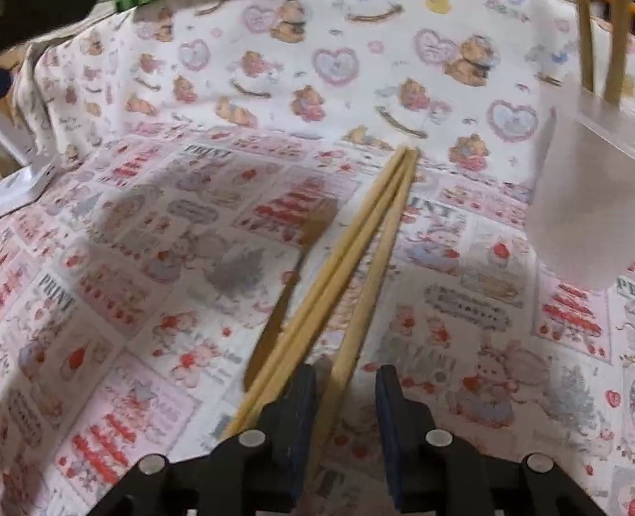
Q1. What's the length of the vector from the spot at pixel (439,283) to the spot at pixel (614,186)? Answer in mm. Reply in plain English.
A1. Somewhere around 104 mm.

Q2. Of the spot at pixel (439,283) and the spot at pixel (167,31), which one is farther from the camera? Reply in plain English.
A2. The spot at pixel (167,31) is deeper.

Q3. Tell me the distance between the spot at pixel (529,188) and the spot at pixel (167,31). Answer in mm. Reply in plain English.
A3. About 343 mm.

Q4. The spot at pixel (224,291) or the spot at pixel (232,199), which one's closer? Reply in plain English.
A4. Looks like the spot at pixel (224,291).

